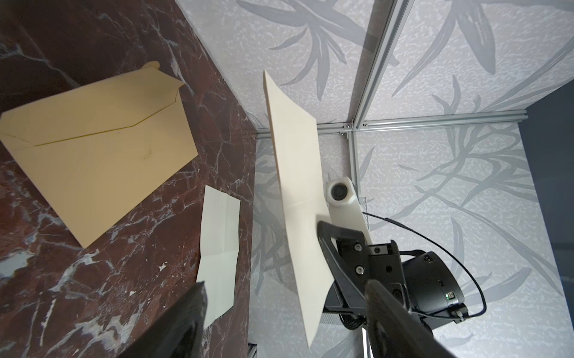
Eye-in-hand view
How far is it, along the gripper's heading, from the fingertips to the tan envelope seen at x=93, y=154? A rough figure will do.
approximately 13 cm
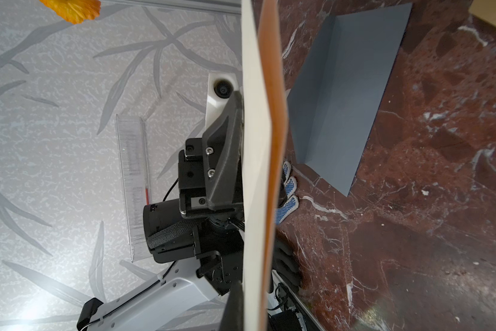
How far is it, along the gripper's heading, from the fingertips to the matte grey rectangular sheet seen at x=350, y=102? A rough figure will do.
approximately 24 cm
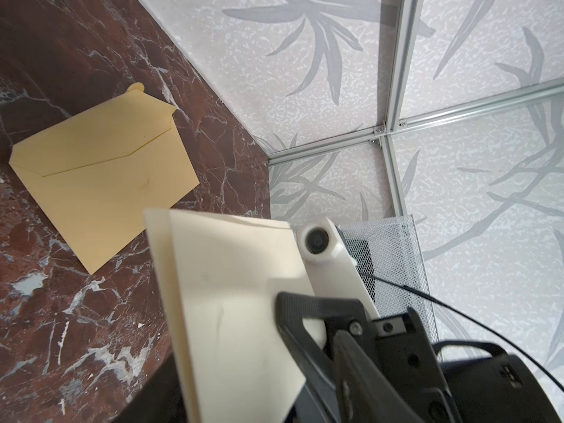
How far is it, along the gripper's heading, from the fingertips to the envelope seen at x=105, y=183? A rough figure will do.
approximately 18 cm
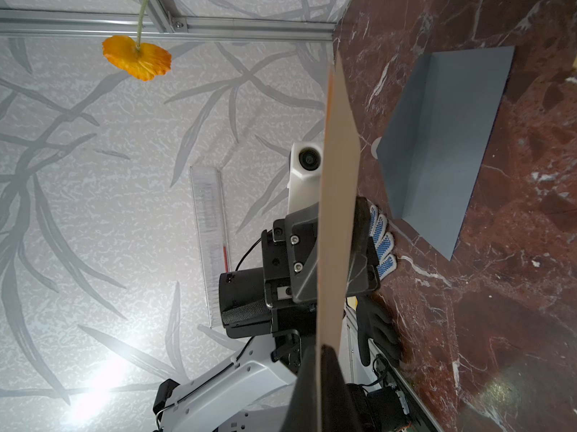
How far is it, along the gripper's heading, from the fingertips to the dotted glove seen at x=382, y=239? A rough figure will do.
approximately 35 cm
